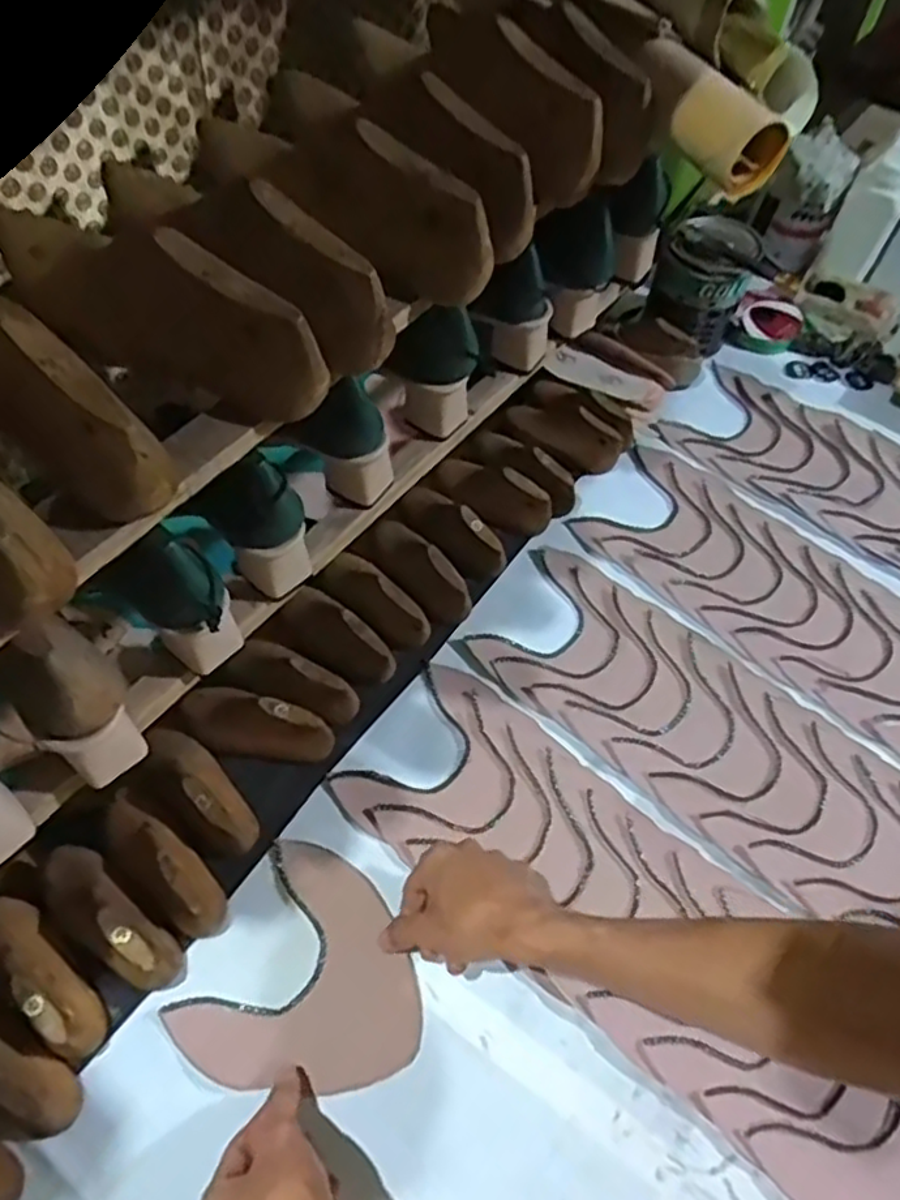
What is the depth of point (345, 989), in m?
0.574
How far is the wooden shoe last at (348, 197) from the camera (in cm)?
53.4
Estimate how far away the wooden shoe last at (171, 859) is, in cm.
59.1
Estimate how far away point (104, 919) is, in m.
0.542
